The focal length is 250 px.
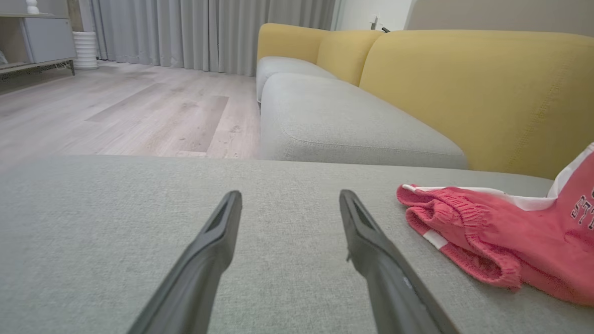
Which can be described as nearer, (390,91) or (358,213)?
(358,213)

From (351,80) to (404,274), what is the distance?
176.1cm

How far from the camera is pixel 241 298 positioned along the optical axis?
0.168 metres

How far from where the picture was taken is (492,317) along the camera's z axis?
0.181 m

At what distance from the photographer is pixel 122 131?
126.7 cm

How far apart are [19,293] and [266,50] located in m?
2.944

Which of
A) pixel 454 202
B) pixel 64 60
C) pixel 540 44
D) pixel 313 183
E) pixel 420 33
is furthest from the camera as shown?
pixel 64 60

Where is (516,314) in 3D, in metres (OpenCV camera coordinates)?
(0.175, 0.117, 0.186)

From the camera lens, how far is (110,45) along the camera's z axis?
2986mm

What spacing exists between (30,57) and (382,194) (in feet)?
8.641

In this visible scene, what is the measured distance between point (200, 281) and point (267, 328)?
114 mm

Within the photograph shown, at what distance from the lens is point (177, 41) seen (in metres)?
3.119

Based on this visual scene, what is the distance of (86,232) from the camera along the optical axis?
201mm

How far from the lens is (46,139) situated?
1.069 meters

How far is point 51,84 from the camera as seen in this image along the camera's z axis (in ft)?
6.077

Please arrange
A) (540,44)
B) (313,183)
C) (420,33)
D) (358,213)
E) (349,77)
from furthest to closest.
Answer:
(349,77)
(420,33)
(540,44)
(313,183)
(358,213)

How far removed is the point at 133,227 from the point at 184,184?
8.4 centimetres

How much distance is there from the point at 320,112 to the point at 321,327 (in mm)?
644

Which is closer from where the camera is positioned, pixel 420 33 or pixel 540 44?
pixel 540 44

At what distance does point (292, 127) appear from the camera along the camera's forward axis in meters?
0.661

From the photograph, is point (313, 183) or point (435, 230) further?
point (313, 183)

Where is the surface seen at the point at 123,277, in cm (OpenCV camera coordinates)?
(-12.7, 8.1, 16.8)

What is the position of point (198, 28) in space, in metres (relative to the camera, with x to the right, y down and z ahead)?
(-1.239, -1.752, 3.098)
